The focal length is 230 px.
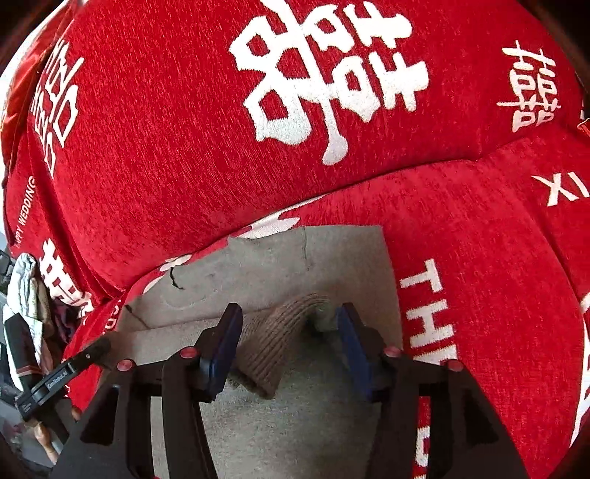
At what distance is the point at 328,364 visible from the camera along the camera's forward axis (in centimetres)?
11.7

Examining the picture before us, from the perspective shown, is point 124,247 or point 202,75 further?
point 124,247

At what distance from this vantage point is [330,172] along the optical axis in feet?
0.763

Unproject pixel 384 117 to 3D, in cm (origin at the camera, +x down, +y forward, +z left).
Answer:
(-12.8, 17.6, -9.0)

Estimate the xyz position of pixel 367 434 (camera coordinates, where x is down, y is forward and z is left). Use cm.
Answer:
(9.9, 8.7, -4.2)

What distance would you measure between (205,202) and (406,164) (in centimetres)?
24.2

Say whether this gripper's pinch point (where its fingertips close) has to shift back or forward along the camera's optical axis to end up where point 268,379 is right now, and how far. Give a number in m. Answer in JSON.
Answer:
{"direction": "back", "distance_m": 0.021}

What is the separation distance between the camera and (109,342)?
197 millimetres

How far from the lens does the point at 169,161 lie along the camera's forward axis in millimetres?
210

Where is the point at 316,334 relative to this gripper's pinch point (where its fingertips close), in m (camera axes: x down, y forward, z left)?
(0.014, 0.003, -0.015)

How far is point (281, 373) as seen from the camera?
0.367ft

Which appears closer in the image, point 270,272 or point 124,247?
point 270,272

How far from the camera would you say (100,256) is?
32.7cm

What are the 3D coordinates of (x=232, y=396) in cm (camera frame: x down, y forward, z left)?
(9.0, 11.7, 3.5)

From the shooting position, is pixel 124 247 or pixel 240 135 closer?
pixel 240 135

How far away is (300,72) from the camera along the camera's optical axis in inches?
6.04

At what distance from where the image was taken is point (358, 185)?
262mm

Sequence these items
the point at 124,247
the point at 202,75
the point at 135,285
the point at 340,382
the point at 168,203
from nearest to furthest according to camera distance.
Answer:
the point at 340,382 → the point at 202,75 → the point at 168,203 → the point at 124,247 → the point at 135,285

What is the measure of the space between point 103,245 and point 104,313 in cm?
28.4

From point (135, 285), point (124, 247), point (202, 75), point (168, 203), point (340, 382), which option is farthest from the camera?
point (135, 285)

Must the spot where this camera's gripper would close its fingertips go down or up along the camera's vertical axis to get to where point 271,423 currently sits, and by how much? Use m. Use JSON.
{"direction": "down", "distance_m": 0.060}

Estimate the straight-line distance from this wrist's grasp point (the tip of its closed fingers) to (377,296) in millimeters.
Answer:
65

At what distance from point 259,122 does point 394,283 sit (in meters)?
0.181

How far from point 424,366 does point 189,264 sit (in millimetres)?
337

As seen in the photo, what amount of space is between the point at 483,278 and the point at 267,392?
0.176 metres

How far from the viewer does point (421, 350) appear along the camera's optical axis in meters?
0.126

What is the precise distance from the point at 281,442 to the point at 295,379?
1.59 inches
